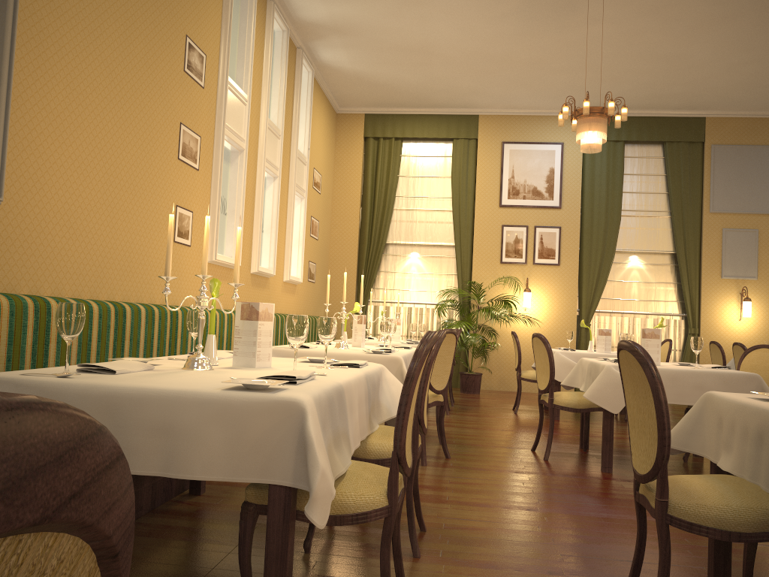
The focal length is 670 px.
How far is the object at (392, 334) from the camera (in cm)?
563.8
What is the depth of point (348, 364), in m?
3.21
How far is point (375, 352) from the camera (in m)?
4.80
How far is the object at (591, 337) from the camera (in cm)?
782.7
